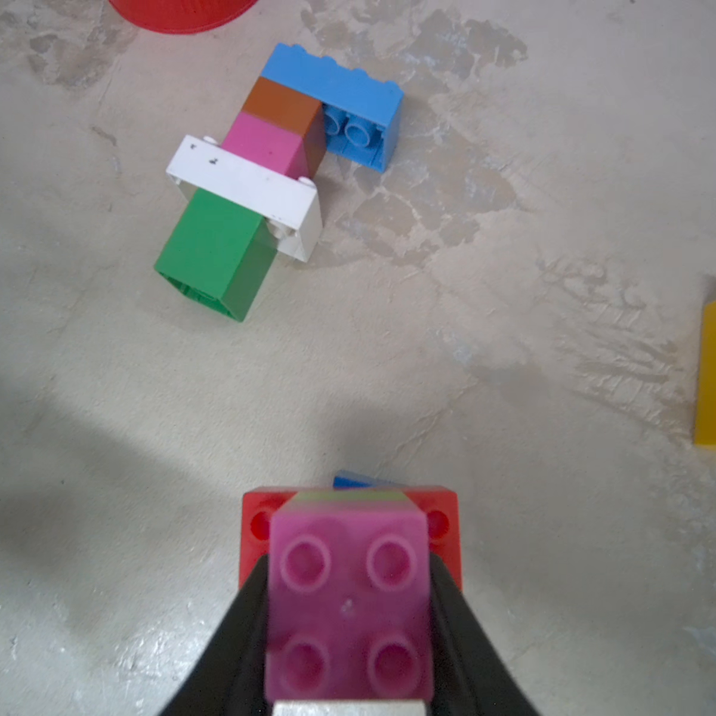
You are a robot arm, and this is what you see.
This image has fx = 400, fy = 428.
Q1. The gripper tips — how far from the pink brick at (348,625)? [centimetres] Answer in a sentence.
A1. The straight-line distance between the gripper tips and the pink brick at (348,625) is 2.1 cm.

